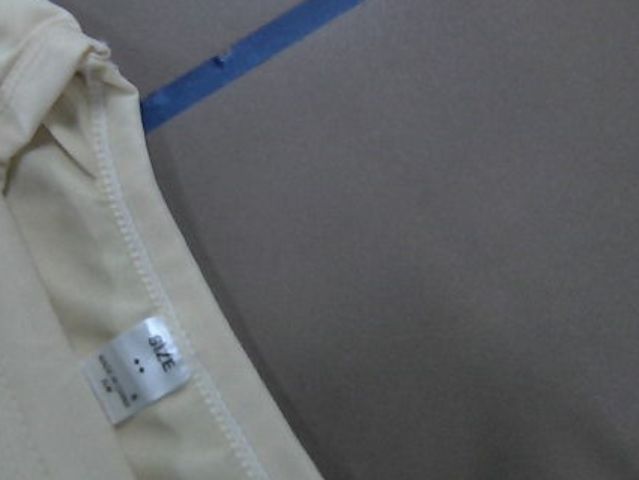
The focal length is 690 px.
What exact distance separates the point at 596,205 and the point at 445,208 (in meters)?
0.04

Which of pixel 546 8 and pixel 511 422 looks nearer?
pixel 511 422

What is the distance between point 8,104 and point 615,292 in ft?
0.59

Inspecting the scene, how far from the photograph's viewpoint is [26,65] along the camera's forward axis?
0.20 metres

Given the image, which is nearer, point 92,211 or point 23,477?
point 23,477

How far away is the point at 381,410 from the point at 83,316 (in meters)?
0.09

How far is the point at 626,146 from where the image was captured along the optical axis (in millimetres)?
192

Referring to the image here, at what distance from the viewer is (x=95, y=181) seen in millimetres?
196

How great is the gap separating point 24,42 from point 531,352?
16.9cm

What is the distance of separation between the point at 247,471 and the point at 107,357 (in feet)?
0.16

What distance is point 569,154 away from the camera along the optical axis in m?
0.19

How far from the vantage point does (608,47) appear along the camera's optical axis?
198 mm

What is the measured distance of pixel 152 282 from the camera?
189mm

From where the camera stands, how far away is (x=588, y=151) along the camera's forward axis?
193 millimetres

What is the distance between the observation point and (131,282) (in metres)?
0.19

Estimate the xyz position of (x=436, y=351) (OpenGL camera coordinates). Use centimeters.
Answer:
(3.0, -2.9, -18.4)

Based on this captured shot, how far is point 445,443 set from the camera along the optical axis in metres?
0.18

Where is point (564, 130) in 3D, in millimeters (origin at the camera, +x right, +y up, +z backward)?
(67, 30, -195)

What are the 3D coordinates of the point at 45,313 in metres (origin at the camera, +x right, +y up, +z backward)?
(-0.074, -0.020, -0.185)

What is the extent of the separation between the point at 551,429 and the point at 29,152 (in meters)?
0.16
